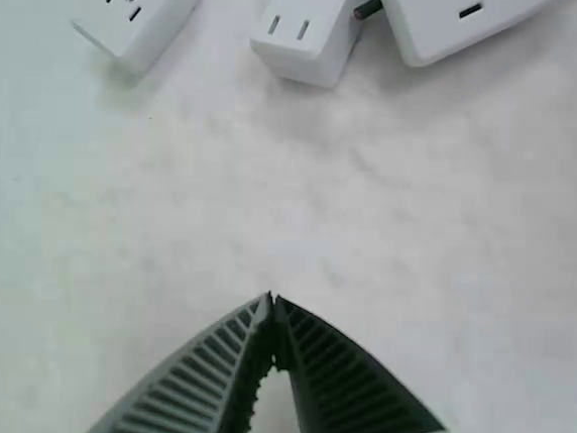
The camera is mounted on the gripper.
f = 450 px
1. Is the point at (187, 397) in excess of 200 millimeters from the lens?
Nope.
2. Range to the point at (305, 52)? [millimetres]
142 millimeters.
3. From this vantage point, how far off is the point at (196, 287)? [millimetres]
167 millimeters.
4. Tell me how far it is between the point at (187, 397) and the short dark stub seen at (367, 10). [millimetres]
122 millimeters.
5. Tell me the distance from the camera to the point at (236, 256). [millimetres]
162 millimeters.
